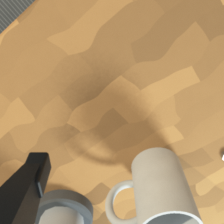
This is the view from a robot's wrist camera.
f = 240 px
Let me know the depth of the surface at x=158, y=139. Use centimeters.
30.9 cm
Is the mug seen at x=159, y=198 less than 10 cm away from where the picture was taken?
no
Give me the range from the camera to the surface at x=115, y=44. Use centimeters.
25.1 cm
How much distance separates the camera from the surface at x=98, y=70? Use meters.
0.265 m
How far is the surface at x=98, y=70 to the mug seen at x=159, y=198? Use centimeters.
14.8 cm
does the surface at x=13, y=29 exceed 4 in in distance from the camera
yes
